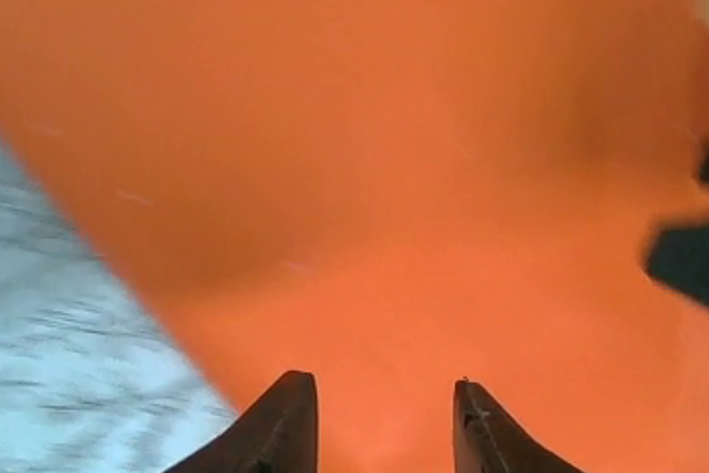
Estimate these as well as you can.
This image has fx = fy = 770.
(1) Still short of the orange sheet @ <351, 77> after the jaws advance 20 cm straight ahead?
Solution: no
